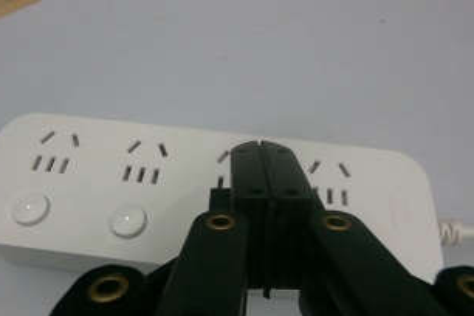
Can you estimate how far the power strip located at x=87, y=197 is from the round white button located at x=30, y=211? 0.9 inches
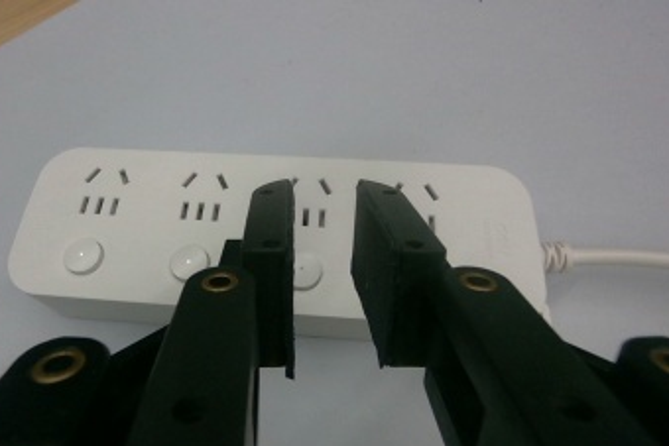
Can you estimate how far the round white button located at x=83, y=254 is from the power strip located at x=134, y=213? 1.0 inches
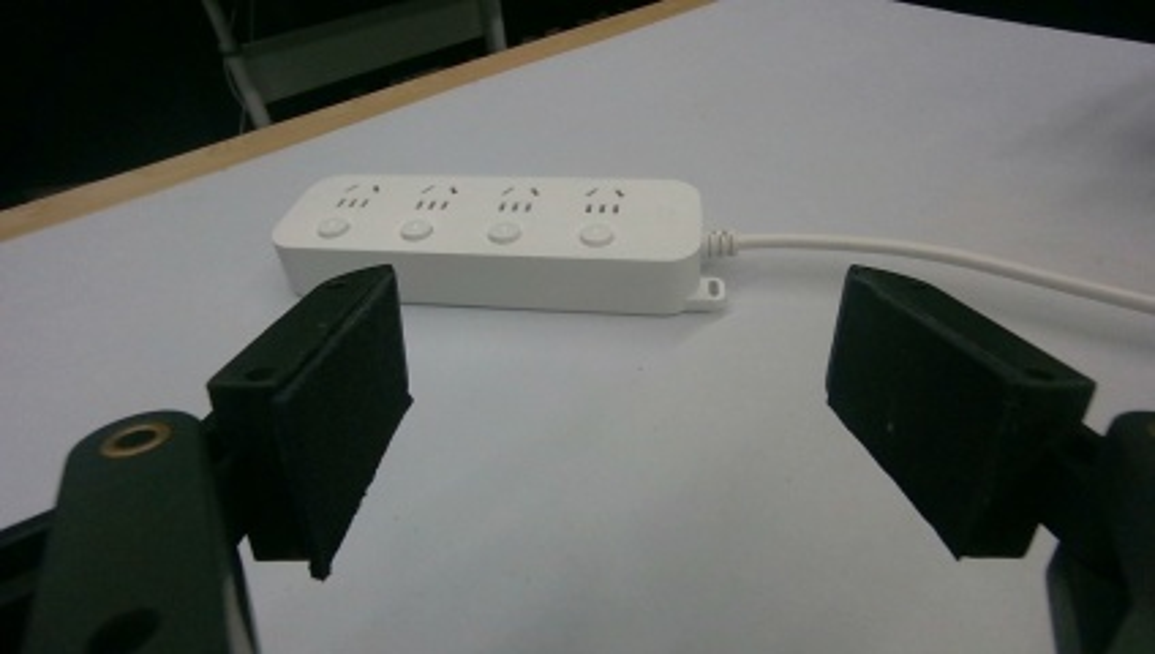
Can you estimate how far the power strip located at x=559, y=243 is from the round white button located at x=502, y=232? 1.1 inches
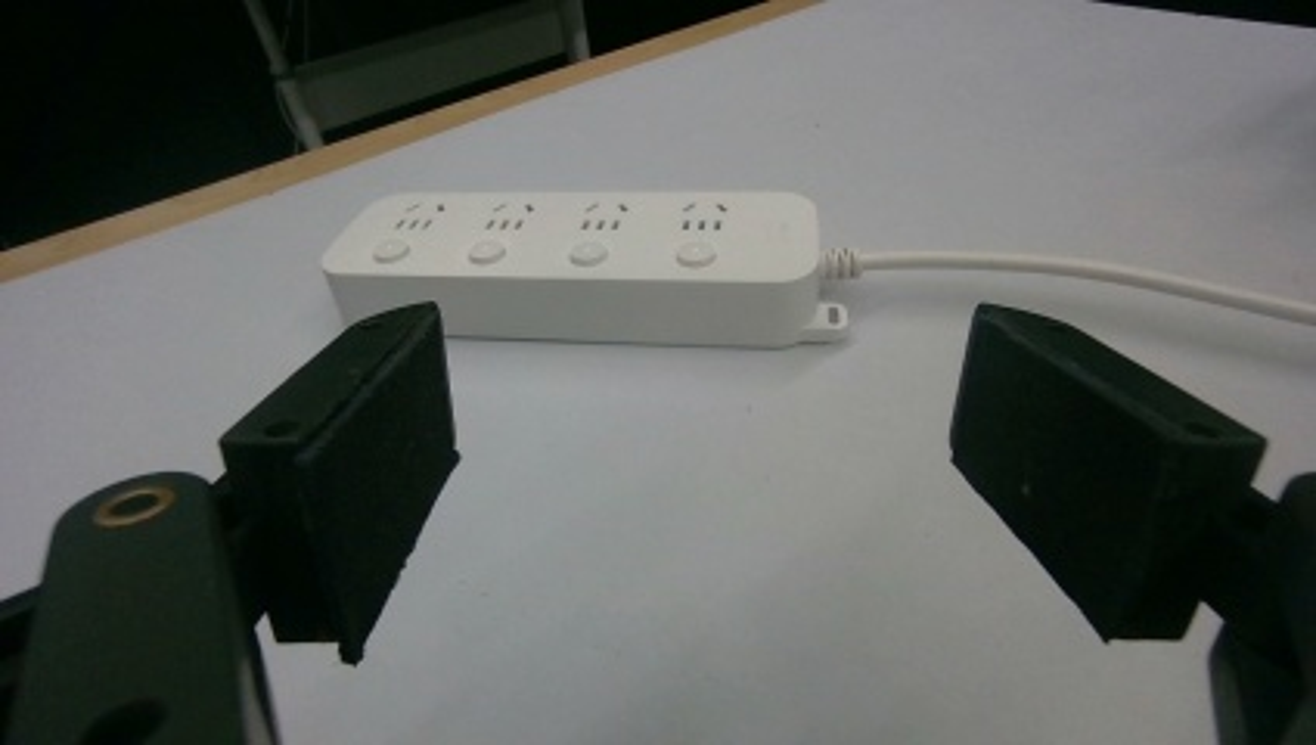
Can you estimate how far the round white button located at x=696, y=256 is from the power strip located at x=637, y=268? 0.9 inches
